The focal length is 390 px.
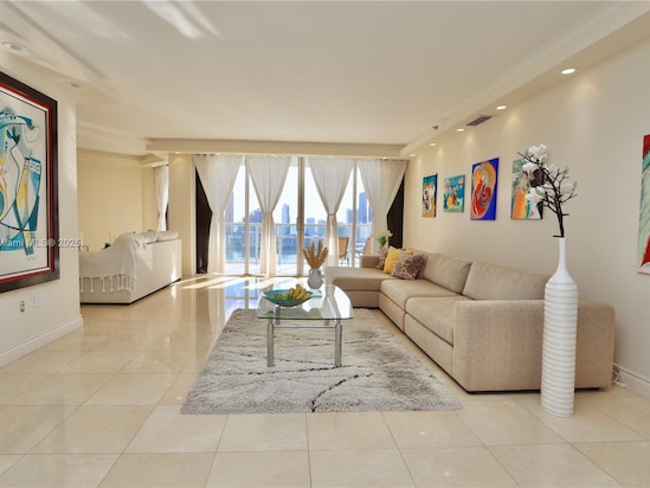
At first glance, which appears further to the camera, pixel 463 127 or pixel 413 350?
pixel 463 127

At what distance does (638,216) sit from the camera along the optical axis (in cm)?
288

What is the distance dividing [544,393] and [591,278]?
1.27 metres

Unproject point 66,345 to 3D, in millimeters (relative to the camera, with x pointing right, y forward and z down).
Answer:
(-2412, 3580, 945)

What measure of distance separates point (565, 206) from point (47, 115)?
4.82 m

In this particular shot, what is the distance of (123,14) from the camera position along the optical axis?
2.80m

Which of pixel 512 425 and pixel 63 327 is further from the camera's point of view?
pixel 63 327

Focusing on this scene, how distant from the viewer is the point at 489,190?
484 centimetres

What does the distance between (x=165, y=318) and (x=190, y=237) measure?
11.6 feet

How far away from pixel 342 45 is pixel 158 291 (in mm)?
4759

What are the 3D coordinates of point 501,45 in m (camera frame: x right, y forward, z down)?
(1.47, 3.37, -1.66)

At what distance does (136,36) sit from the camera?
313 centimetres

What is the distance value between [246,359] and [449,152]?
14.8 feet

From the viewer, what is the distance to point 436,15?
113 inches

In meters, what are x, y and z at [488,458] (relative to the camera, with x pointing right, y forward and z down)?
(0.82, 2.03, 1.08)

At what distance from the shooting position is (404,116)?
559cm

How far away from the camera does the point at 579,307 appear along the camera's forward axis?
2793 mm

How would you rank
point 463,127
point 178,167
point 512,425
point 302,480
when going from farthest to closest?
point 178,167 > point 463,127 > point 512,425 > point 302,480

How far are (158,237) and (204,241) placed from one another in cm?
187

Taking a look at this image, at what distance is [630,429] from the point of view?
2.37m

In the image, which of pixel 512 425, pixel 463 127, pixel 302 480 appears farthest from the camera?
pixel 463 127

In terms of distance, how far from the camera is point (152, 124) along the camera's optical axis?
19.9ft

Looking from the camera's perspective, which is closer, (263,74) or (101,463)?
(101,463)
